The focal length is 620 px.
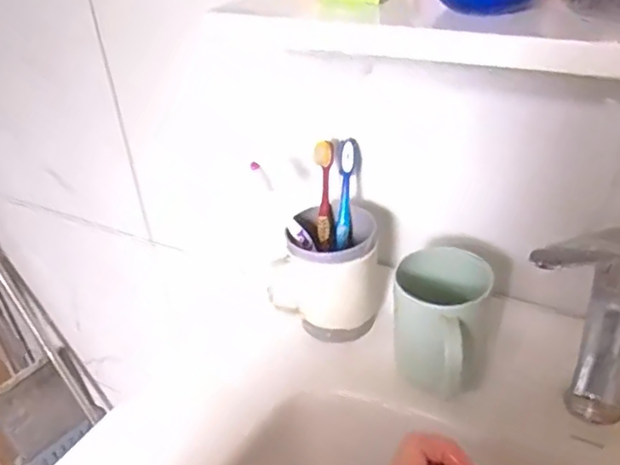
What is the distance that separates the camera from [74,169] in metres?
1.104

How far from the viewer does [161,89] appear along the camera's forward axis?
723mm

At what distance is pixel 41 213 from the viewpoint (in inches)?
43.08

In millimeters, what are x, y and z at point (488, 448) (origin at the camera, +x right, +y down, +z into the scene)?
(147, 178, 508)

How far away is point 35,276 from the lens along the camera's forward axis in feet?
3.646

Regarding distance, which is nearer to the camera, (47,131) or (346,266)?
(346,266)

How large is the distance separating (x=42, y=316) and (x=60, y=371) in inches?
4.23

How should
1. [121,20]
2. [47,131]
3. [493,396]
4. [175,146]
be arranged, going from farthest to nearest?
[47,131] → [175,146] → [121,20] → [493,396]

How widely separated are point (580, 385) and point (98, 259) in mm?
940

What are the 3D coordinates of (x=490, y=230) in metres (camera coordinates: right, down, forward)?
(0.172, -0.002, 0.589)

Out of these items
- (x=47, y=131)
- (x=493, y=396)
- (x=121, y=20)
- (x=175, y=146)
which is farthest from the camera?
(x=47, y=131)

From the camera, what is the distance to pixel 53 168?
1090mm

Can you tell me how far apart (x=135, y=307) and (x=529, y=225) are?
798 millimetres

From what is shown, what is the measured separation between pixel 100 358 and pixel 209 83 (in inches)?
25.29

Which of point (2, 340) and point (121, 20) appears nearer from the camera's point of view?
point (121, 20)

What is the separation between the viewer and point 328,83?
1.847ft

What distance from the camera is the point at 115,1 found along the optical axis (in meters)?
0.664

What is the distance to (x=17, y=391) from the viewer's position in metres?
1.102

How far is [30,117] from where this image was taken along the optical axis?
1.050 metres

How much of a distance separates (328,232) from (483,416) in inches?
8.39

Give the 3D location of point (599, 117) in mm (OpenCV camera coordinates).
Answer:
(221, -88, 471)

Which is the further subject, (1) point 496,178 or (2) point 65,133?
(2) point 65,133

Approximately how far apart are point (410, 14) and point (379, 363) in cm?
29.8
